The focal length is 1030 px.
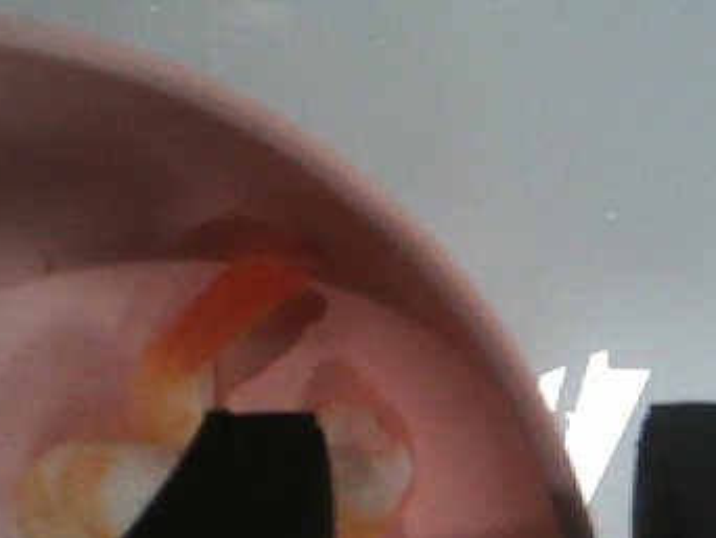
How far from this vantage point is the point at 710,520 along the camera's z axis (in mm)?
99

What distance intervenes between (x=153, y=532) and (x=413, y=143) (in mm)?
79

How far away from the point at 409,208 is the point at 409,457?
1.47 inches

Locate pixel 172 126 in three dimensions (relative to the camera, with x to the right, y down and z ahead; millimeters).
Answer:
(-22, -17, 128)

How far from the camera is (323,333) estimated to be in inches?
6.03

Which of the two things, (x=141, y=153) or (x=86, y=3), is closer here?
(x=141, y=153)

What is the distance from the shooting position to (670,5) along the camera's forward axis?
0.147 meters

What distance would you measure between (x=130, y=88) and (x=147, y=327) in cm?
4.8

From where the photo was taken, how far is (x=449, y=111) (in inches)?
6.07

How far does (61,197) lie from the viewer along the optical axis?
0.141 meters

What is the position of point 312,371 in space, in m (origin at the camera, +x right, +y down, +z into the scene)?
(-0.006, 0.015, 0.154)

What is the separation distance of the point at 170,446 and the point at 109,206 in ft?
0.123

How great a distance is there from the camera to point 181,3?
155mm

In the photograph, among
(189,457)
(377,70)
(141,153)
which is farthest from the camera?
(377,70)

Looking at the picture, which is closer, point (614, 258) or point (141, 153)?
point (141, 153)

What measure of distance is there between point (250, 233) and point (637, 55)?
63 mm

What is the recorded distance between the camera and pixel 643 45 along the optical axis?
0.488ft

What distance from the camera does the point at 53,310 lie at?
0.158 metres

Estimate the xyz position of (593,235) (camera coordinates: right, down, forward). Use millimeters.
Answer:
(36, -5, 157)

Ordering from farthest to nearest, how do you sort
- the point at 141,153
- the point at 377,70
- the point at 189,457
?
1. the point at 377,70
2. the point at 141,153
3. the point at 189,457

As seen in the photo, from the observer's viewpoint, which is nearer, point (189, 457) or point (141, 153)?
point (189, 457)

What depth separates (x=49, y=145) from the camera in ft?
0.426

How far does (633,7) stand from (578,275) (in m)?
0.042
